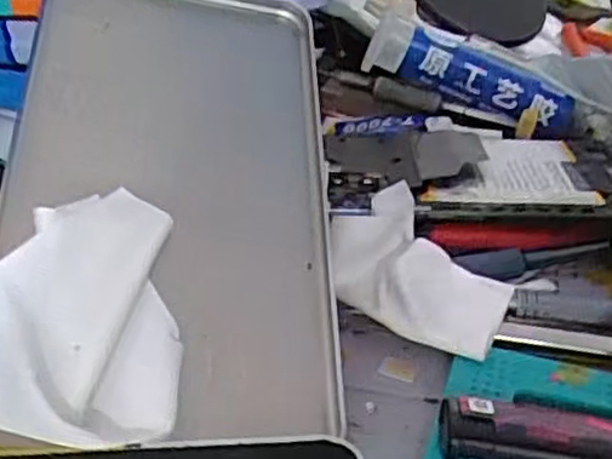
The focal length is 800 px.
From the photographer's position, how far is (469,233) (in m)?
0.310

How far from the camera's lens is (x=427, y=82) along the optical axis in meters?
0.396

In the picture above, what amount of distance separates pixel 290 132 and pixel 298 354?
3.82 inches

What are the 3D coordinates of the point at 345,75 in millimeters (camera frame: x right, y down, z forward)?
(21, -79, 414)

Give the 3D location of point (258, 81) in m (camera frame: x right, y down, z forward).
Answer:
(-0.018, -0.056, 0.306)

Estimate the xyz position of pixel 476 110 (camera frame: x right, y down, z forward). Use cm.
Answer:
(8.5, -5.9, 40.1)

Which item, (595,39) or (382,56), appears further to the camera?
(595,39)

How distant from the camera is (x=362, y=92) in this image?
16.18 inches

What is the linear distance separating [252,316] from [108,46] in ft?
0.386

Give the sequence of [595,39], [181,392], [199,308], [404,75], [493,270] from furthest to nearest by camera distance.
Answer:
[595,39] > [404,75] > [493,270] > [199,308] > [181,392]

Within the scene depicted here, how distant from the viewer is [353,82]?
414 millimetres

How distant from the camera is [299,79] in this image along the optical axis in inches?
12.19

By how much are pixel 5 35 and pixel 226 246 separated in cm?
12.6

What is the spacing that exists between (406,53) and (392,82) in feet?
0.053

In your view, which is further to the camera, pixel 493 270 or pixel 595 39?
pixel 595 39

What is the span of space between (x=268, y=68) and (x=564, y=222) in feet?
0.423

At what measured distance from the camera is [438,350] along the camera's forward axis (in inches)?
10.04

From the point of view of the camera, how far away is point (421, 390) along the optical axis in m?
0.245

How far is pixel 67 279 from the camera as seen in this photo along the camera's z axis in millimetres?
223

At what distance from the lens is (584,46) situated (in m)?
0.531

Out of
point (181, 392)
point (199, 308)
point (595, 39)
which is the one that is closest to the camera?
point (181, 392)

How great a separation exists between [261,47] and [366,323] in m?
0.120

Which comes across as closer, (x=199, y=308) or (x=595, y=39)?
(x=199, y=308)
